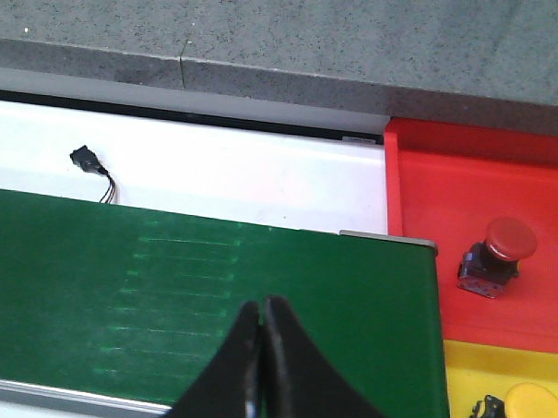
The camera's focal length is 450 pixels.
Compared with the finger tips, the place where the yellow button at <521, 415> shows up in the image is lower.
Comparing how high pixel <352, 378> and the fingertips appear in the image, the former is lower.
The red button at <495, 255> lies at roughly 36 cm from the camera.
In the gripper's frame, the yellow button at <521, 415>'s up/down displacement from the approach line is 15 cm down.
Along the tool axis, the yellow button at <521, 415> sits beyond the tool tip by 12 cm.
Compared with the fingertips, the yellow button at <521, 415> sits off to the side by 16 cm right.
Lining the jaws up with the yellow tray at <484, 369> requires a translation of 18 cm right and 18 cm down.
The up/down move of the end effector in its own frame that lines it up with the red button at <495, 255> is 9 cm down.
